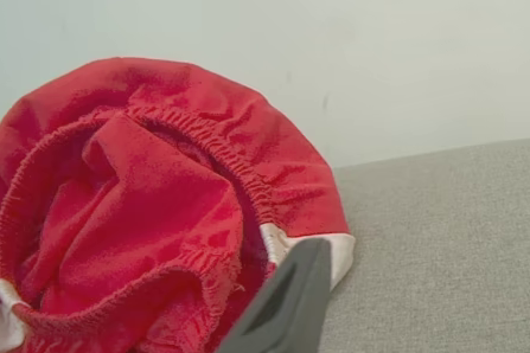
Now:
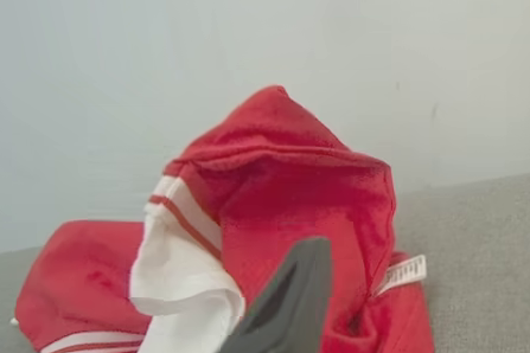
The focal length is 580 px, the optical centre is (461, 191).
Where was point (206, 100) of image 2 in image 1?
hidden
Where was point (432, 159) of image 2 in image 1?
[323, 148]
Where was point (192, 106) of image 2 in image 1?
hidden
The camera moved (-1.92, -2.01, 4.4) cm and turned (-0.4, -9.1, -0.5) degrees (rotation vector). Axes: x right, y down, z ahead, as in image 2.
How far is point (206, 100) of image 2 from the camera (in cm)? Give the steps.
Match in image 1: hidden, so can't triangulate
Estimated depth ≈ 65.7 cm
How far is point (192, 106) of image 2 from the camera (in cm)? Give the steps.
Match in image 1: hidden, so can't triangulate
Estimated depth ≈ 66.4 cm
